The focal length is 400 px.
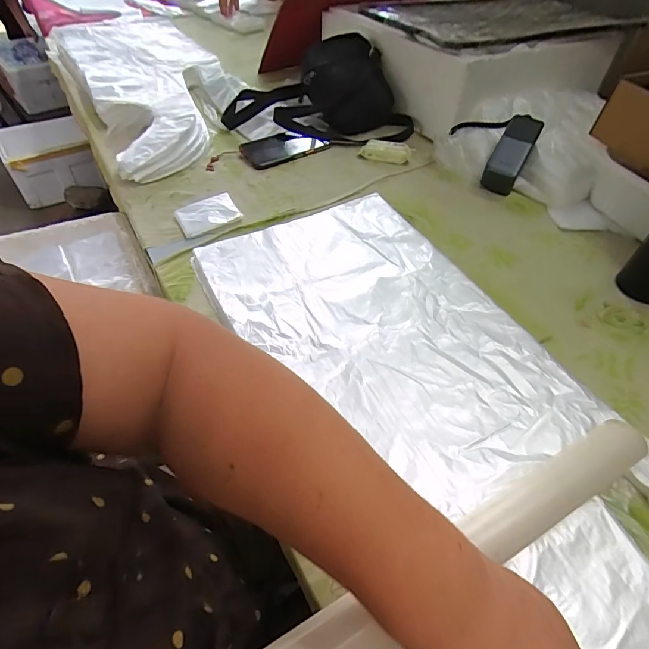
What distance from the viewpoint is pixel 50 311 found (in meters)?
0.188

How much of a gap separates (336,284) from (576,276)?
0.332 metres

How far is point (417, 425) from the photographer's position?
38.5 cm

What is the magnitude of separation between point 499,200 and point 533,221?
7.4cm

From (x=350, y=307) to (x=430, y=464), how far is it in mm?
205

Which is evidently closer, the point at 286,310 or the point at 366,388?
the point at 366,388

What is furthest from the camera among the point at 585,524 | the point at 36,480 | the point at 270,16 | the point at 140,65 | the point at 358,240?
the point at 270,16

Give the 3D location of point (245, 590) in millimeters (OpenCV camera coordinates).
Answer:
(-68, 229, 340)

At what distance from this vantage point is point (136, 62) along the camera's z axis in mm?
1000

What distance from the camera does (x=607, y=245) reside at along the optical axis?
1.946ft

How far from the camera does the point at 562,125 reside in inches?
28.21

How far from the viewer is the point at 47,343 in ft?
0.590

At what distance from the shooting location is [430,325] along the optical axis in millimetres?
469

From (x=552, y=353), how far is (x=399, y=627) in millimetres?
362

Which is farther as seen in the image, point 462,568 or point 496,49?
point 496,49

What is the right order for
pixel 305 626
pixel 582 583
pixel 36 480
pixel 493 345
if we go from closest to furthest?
1. pixel 36 480
2. pixel 305 626
3. pixel 582 583
4. pixel 493 345

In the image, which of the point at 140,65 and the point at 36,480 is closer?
the point at 36,480

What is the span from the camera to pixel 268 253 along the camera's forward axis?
54.8 cm

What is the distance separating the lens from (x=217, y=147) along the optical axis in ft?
2.538

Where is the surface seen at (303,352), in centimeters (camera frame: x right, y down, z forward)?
(-2.3, 3.1, 43.9)

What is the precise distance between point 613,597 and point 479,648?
0.601 ft

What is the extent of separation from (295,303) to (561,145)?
0.574 meters

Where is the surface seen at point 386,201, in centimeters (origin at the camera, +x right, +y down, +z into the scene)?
(9.8, -19.6, 63.0)
